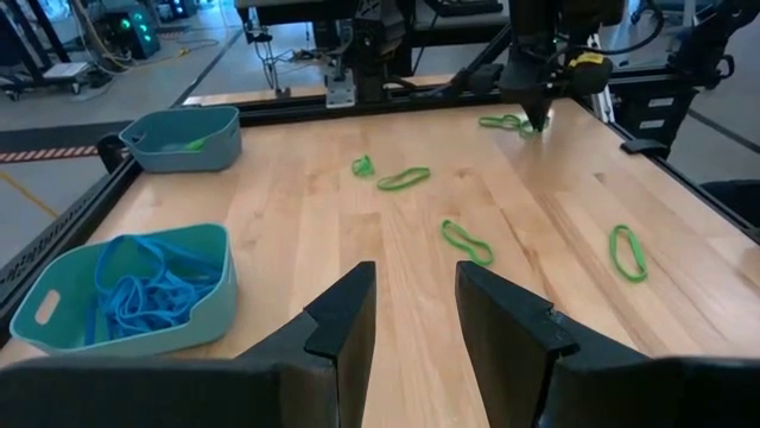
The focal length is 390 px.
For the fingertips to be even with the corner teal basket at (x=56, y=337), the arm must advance 16.0 centimetres.
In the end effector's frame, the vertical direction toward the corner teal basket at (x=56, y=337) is down.
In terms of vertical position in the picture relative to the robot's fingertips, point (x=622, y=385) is further down.
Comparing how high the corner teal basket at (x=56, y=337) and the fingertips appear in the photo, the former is lower.
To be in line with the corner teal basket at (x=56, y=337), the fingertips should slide 27.7 centimetres to the left.
